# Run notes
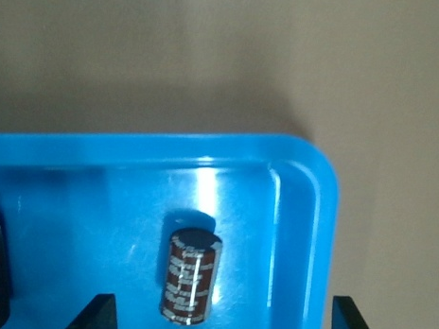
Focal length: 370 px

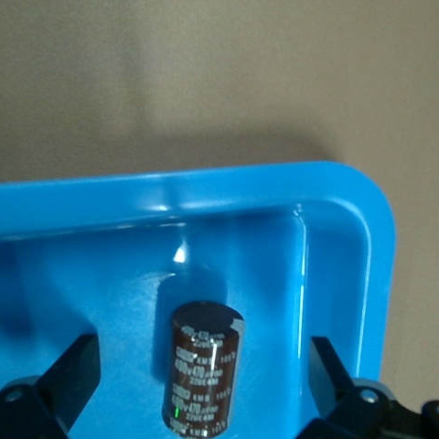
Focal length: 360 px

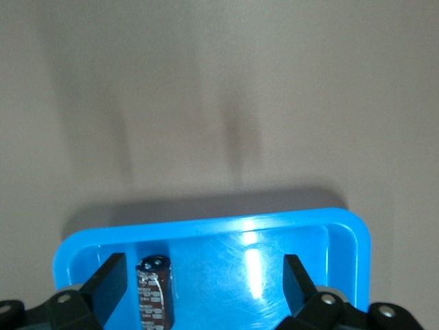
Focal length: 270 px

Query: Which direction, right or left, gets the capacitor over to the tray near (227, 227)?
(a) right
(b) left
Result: a
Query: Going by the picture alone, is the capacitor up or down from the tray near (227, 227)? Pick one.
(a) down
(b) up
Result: a
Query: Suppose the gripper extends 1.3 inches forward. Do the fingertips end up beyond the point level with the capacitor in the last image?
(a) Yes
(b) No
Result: b
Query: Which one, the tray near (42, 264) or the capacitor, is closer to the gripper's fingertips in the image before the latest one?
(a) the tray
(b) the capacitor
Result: b
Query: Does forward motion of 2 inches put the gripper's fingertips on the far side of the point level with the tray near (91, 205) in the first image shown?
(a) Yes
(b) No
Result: a
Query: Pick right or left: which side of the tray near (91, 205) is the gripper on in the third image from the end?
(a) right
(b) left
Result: a
